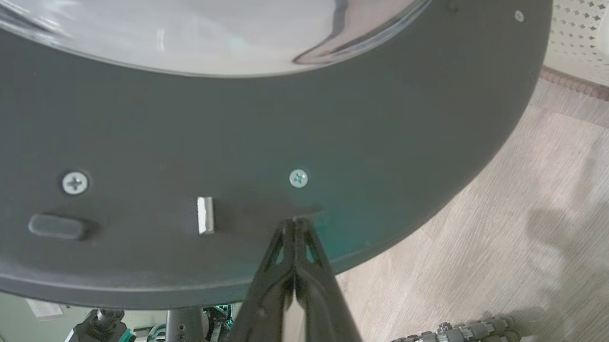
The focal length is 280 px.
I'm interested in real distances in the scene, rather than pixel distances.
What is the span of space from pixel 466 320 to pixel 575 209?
313 mm

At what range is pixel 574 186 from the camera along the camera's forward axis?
403mm

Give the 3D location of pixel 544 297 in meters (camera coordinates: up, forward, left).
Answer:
(-0.203, 0.421, -0.388)

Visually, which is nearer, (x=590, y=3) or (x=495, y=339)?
(x=590, y=3)

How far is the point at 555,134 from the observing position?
437mm

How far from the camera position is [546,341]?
0.41m

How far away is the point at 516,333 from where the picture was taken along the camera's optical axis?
1.486 feet

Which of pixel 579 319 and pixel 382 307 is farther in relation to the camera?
pixel 382 307

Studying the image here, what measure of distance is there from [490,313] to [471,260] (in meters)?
0.11

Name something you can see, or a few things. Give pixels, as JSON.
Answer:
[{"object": "small metal latch tongue", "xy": [206, 214]}]

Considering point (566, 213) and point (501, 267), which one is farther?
point (501, 267)

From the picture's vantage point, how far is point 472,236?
22.33 inches

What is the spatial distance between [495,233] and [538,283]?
110 mm

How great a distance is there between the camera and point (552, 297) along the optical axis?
1.345ft

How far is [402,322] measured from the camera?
0.74 meters

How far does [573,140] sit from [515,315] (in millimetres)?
308

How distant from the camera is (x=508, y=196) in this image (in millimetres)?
501

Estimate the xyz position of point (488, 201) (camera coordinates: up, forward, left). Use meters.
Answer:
(-0.060, 0.540, -0.359)
